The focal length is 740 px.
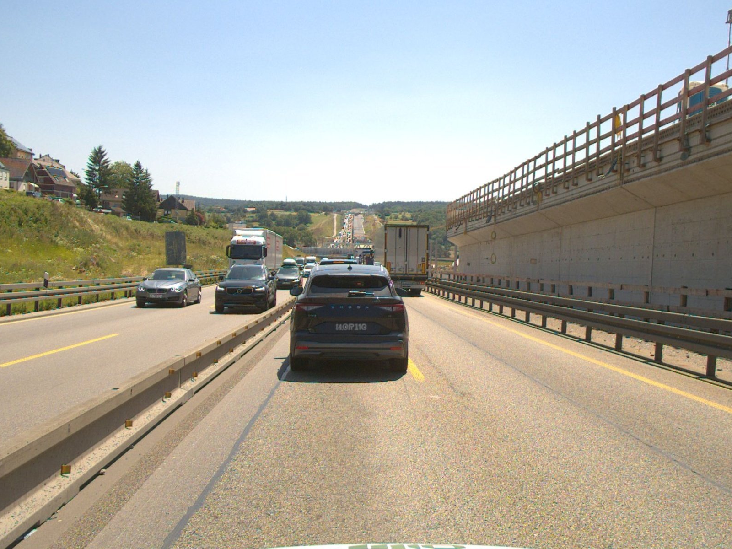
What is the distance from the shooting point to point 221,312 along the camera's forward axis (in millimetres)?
26251

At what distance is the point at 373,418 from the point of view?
7.70 metres

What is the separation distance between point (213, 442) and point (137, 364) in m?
5.78

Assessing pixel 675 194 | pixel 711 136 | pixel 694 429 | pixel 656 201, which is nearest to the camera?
pixel 694 429

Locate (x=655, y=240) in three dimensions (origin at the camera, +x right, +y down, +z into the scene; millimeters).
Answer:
(9034, -1000, 23023)

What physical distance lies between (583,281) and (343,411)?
732 inches

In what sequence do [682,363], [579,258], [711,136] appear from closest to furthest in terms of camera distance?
[682,363] → [711,136] → [579,258]

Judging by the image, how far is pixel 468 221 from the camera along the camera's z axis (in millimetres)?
52013

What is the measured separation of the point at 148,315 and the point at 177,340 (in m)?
8.28

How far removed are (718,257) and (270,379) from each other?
45.1 ft

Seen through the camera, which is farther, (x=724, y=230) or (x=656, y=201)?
(x=656, y=201)

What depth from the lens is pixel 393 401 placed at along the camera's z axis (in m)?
8.80

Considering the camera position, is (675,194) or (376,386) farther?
(675,194)

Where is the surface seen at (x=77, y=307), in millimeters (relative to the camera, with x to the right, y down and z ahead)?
(-10402, 1136, 26669)

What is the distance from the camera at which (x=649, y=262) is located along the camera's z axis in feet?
76.8

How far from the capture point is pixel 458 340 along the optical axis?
1665 cm

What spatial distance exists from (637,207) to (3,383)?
851 inches

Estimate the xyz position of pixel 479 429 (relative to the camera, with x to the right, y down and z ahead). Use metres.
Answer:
(1.12, 1.46, 7.29)

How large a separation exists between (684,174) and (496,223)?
22991mm

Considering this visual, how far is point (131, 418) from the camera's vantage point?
21.3ft

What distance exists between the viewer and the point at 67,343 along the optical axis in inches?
595

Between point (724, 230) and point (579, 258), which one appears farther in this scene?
point (579, 258)

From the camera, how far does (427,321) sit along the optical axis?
22760 mm
